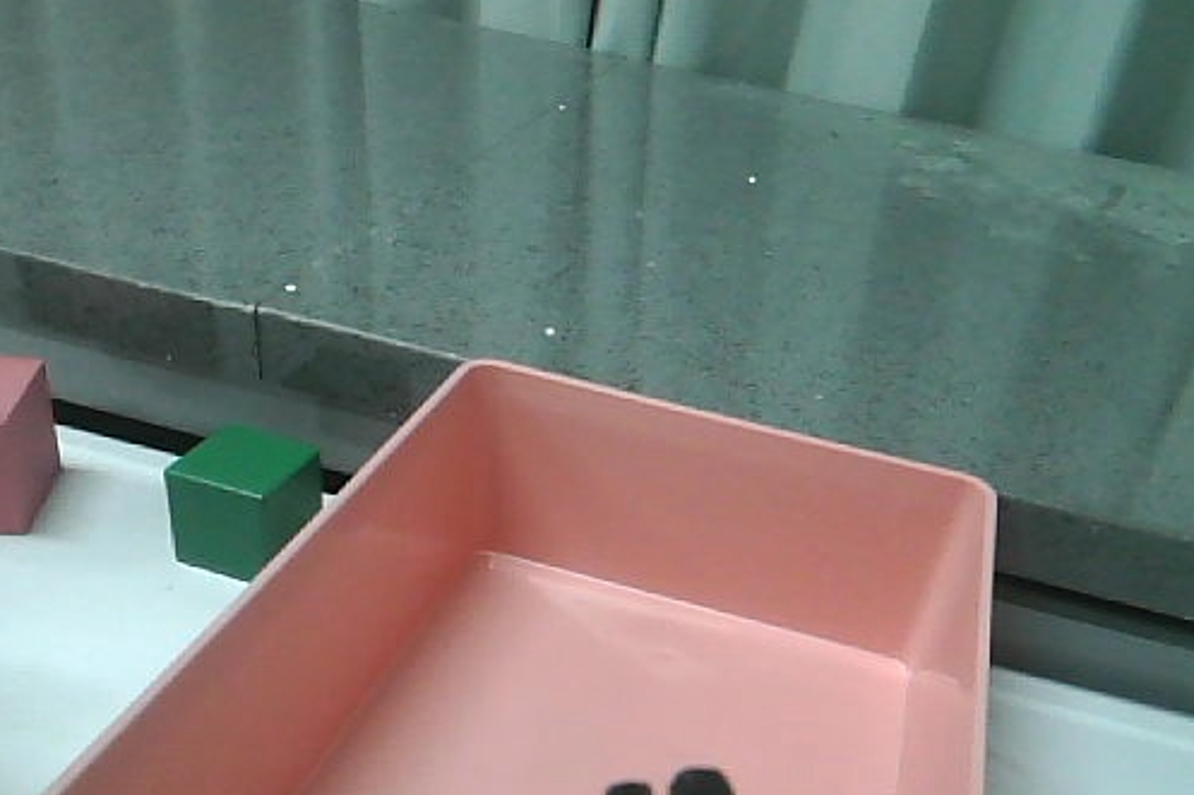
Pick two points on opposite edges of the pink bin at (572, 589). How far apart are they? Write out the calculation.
Real span ~ 25.4 cm
Opposite edges: (96, 744), (981, 780)
Apparent span = sqrt((981 - 96)**2 + (780 - 744)**2) = 886 px
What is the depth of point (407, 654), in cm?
50.7
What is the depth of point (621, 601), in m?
0.561
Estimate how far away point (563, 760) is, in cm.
47.1
